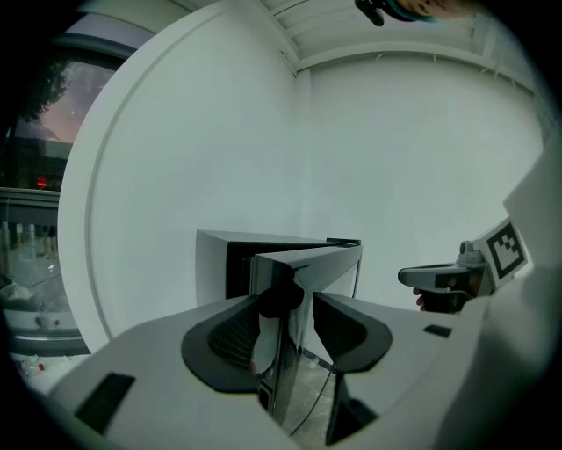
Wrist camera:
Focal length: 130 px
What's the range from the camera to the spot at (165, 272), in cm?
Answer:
The depth is 33.2 cm.
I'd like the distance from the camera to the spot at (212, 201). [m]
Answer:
That's 0.464 m.
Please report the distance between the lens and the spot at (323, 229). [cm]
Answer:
It's roughly 79.5 cm from the lens.
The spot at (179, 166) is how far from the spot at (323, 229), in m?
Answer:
Somewhere around 0.773 m.
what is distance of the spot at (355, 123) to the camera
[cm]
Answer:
Close to 69.0 cm.
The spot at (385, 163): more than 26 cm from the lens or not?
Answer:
yes
